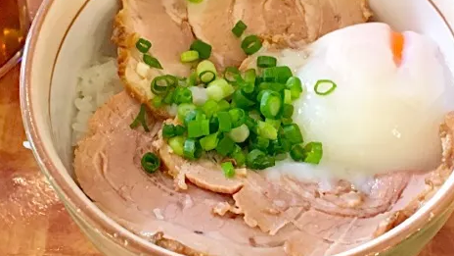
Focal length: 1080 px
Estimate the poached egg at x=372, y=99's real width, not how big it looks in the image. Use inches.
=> About 2.1in.
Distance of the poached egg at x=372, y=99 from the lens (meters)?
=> About 0.363m.
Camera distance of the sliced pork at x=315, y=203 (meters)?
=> About 0.345m.
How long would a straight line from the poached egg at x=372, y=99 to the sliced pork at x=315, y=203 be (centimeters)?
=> About 4.4cm.
